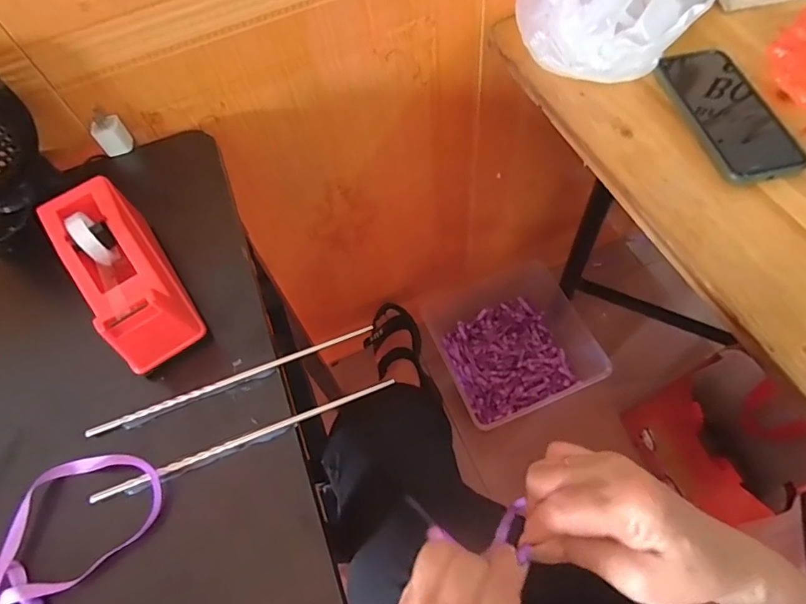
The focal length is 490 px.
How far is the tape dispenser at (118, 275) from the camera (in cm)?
39.6
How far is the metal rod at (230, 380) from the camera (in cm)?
37.9
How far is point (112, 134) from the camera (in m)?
0.491
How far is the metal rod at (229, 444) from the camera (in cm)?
35.6
